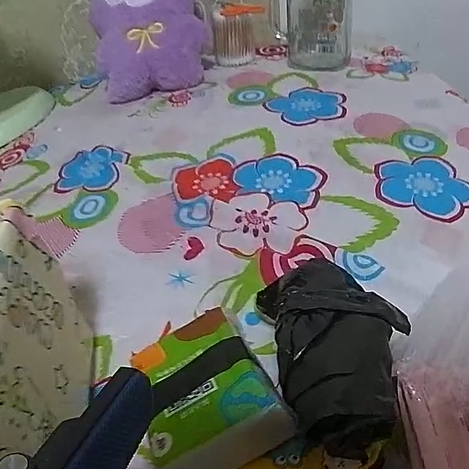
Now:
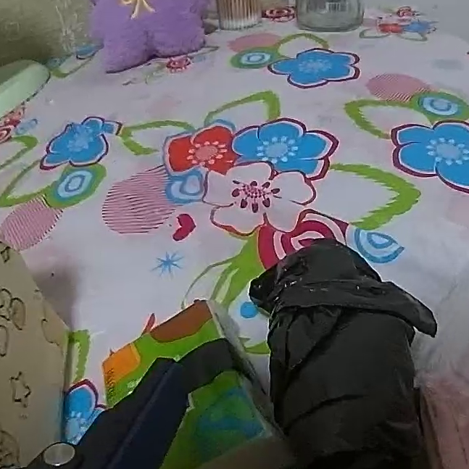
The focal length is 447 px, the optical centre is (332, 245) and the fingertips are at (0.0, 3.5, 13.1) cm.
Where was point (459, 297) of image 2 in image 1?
[430, 307]
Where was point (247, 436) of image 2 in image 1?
[261, 408]
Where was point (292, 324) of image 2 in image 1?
[296, 322]
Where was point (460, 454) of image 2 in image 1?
[431, 428]
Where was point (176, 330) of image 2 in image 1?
[196, 331]
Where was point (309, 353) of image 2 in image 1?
[309, 344]
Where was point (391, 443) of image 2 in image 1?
[376, 412]
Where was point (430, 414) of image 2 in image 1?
[406, 396]
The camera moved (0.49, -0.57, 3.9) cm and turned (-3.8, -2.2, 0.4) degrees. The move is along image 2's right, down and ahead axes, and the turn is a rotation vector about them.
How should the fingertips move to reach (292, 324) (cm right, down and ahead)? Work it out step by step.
Same point in image 1: (296, 322)
Lens distortion: small
With the camera's turn undone = (296, 322) rotated by (3.8, 2.2, -0.4) degrees = (314, 292)
Shift in y = 292 - 324 = -32 px
Pixels from centre = 292 - 245 = 47 px
Depth = (focal length × move down - pixels from centre × move ahead) / shift = (447 × (-0.57) - 47 × 3.9) / (-32) = (-254.79 - 183.3) / (-32) = -438.09 / (-32) = 13.7 cm
Right of the camera = (x - centre x) × depth / focal length = (292 - 332) × 13.7 / 447 = -1.2 cm
Down from the camera = (y - centre y) × depth / focal length = (324 - 245) × 13.7 / 447 = 2.4 cm
Offset = (right, down, depth) - fingertips = (-1.2, 2.4, 13.7) - (0.0, 3.5, 13.1) = (-1.2, -1.1, 0.6) cm
Between the fingers? maybe
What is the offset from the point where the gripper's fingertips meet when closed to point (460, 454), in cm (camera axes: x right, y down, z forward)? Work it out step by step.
Same point in image 1: (431, 428)
Lens distortion: too large to triangulate
Depth ≈ 13.1 cm
Right of the camera ≈ 4.2 cm
Down from the camera ≈ 6.9 cm
Offset = (right, down, depth) - fingertips = (4.2, 6.9, 13.1) - (0.0, 3.5, 13.1) = (4.2, 3.4, 0.0) cm
Between the fingers? no
